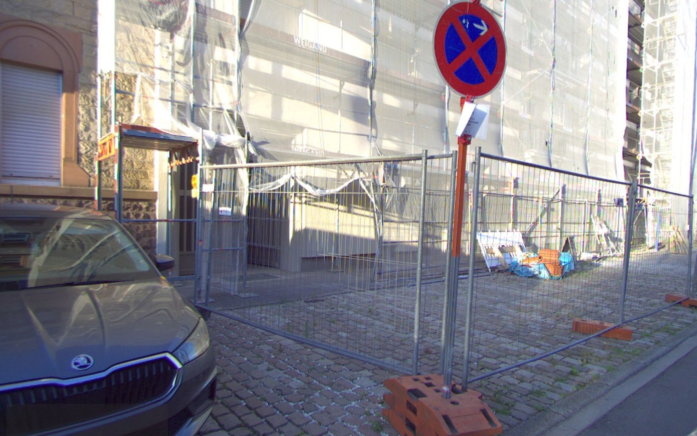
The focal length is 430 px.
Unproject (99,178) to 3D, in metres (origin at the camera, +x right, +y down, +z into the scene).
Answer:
(-3.95, -0.60, 6.91)

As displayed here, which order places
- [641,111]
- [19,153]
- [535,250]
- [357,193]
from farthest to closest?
1. [641,111]
2. [535,250]
3. [357,193]
4. [19,153]

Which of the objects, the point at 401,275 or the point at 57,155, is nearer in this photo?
the point at 57,155

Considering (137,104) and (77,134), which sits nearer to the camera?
(137,104)

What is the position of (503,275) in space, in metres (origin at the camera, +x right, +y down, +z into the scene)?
(3.70, 1.32, 10.24)

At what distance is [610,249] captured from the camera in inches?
671

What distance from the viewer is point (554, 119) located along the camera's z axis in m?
14.5

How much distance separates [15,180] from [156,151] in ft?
6.98

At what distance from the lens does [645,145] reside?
80.0 feet

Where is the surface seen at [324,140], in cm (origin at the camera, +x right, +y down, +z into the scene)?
(-57, -174, 1018)

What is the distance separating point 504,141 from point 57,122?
13031 mm

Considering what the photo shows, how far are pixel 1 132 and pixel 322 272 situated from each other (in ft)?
19.9

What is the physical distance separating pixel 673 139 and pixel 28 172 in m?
23.5

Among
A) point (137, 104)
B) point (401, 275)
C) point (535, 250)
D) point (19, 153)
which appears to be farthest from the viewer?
point (535, 250)

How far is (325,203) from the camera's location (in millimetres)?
10254

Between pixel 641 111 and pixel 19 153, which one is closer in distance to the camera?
pixel 19 153

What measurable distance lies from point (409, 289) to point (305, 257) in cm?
294

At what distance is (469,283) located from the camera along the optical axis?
9.01 m

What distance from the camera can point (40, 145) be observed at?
7059 millimetres

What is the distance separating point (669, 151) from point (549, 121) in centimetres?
949

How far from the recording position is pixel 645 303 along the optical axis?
7679 millimetres

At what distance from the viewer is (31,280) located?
2.64 metres

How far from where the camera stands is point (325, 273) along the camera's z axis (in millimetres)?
9427
